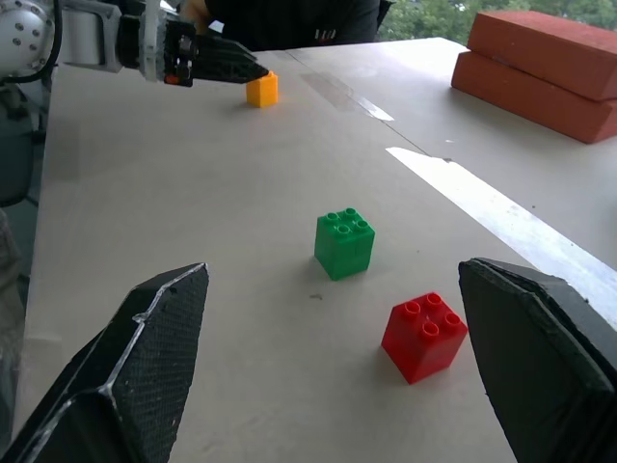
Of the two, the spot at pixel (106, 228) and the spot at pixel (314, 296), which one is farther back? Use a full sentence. Ranking the spot at pixel (106, 228) and the spot at pixel (314, 296) by depth, the farther comes out as the spot at pixel (106, 228).
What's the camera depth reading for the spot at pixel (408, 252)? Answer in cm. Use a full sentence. The distance between the lens and the spot at pixel (408, 252) is 29.9 cm.
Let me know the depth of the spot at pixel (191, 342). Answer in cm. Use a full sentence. The spot at pixel (191, 342) lies at roughly 8.9 cm from the camera.
